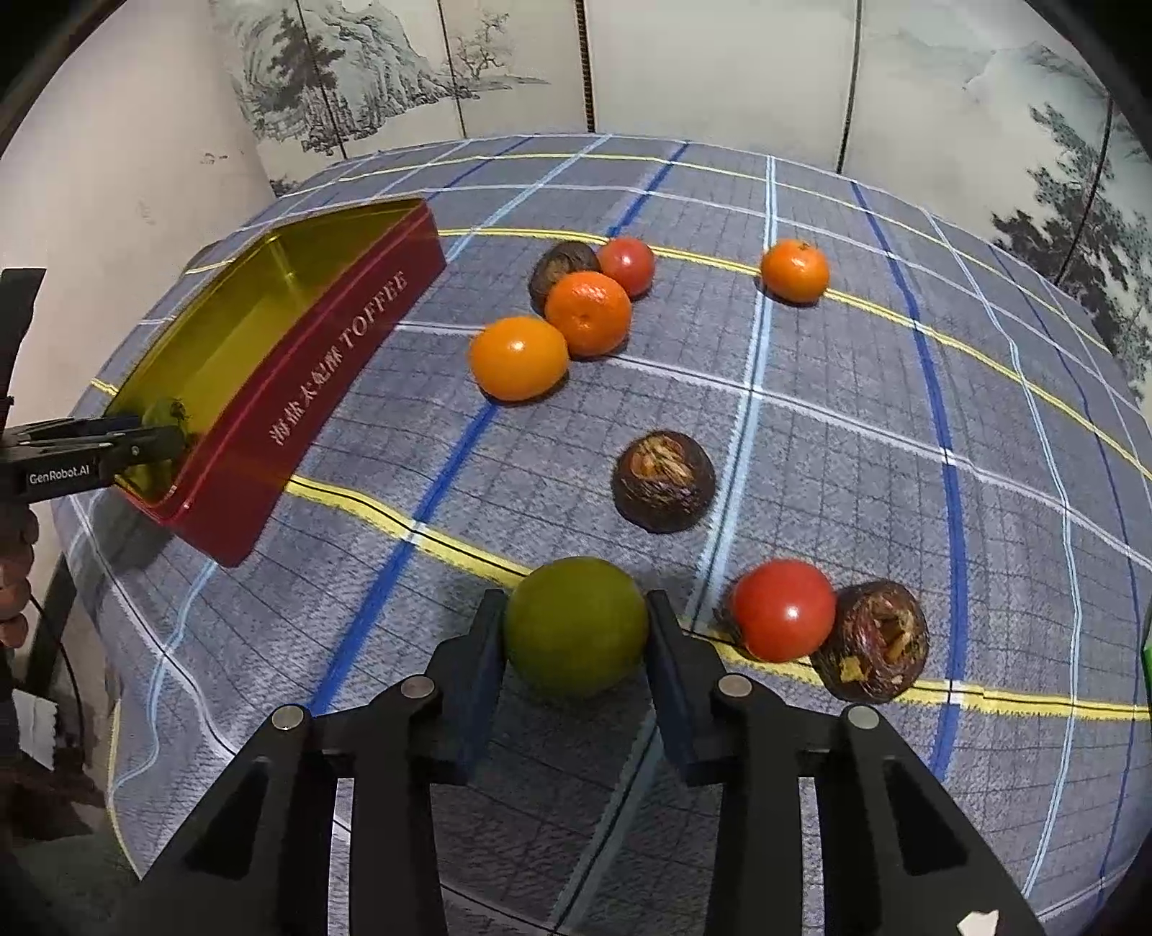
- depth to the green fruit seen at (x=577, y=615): 9.7 centimetres.
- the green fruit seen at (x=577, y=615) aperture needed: 3.4 centimetres.
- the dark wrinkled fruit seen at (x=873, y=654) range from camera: 9.9 centimetres.
